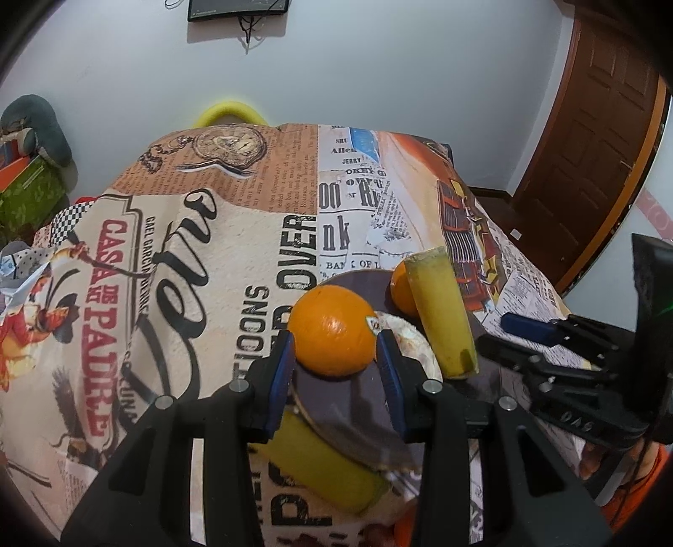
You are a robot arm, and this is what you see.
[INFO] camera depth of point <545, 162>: 1350 mm
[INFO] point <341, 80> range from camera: 942 mm
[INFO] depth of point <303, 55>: 810 mm
